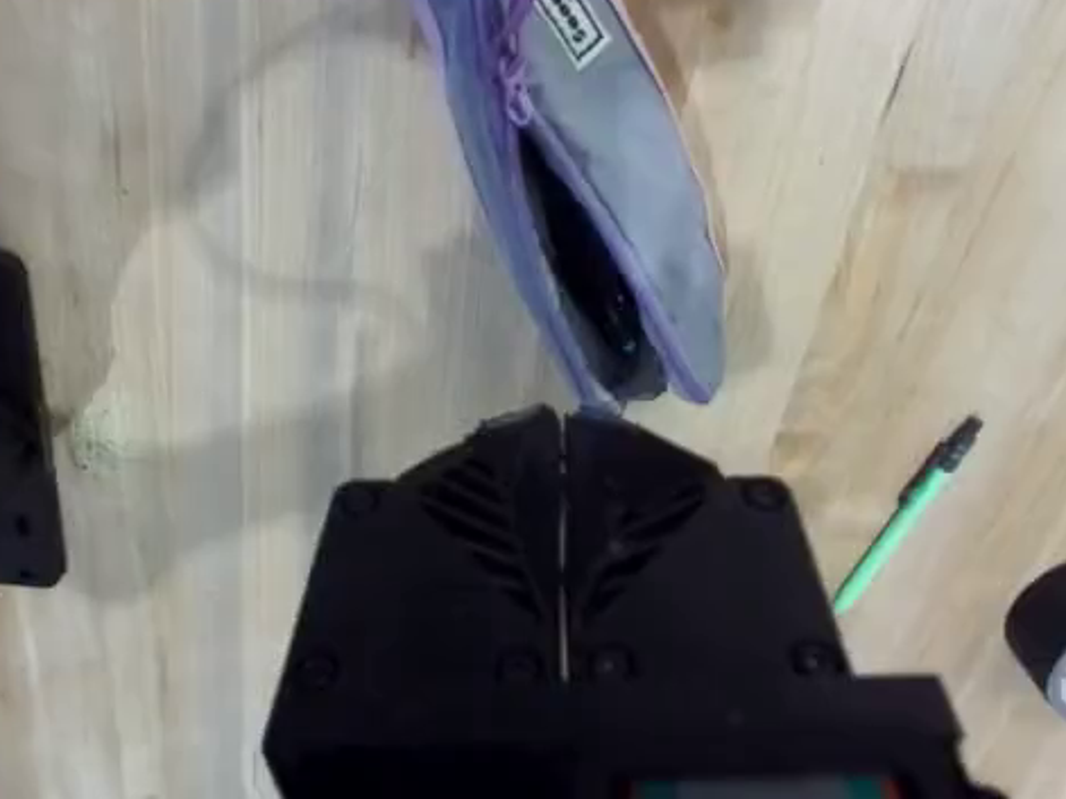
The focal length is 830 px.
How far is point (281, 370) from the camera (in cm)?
41.9
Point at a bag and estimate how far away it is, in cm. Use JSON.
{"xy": [578, 161], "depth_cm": 28.1}
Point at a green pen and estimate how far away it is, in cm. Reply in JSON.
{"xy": [931, 483], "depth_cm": 46.0}
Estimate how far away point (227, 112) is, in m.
0.36
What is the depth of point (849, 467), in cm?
46.2
